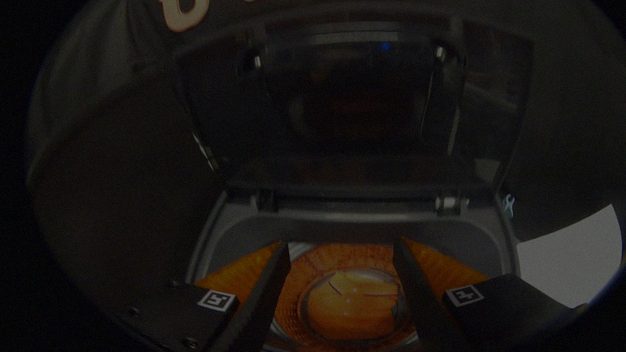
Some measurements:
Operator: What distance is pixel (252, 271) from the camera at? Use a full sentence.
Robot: The z-distance from the camera to pixel (252, 271) is 11.7 cm.
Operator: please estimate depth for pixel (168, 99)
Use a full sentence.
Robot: The range from the camera to pixel (168, 99) is 22.4 cm.
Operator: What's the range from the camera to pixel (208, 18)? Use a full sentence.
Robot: The z-distance from the camera to pixel (208, 18) is 47.9 cm.
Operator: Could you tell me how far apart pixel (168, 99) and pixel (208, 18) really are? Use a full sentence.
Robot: The Euclidean distance from pixel (168, 99) to pixel (208, 18) measures 59.9 cm.
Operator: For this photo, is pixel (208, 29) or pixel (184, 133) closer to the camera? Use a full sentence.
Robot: In this photo, of pixel (208, 29) and pixel (184, 133), the one closer to the camera is pixel (184, 133).
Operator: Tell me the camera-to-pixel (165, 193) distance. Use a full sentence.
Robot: Pixel (165, 193) appears at a camera distance of 23.2 cm.
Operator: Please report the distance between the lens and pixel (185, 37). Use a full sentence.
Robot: From the viewpoint of this photo, pixel (185, 37) is 54.8 cm away.
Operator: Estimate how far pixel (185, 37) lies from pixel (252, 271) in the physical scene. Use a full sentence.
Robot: Measured point to point, pixel (252, 271) and pixel (185, 37) are 92.9 cm apart.
